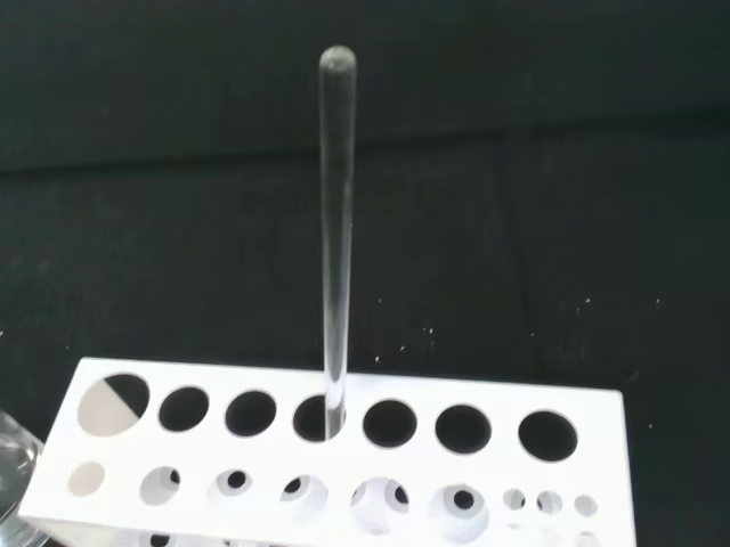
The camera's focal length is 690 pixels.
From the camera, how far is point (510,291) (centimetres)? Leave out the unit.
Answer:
41.3
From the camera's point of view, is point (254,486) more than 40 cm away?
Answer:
No
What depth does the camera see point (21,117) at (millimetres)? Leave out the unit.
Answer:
557
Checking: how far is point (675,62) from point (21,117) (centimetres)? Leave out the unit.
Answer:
50.5
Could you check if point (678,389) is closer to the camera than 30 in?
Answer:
Yes
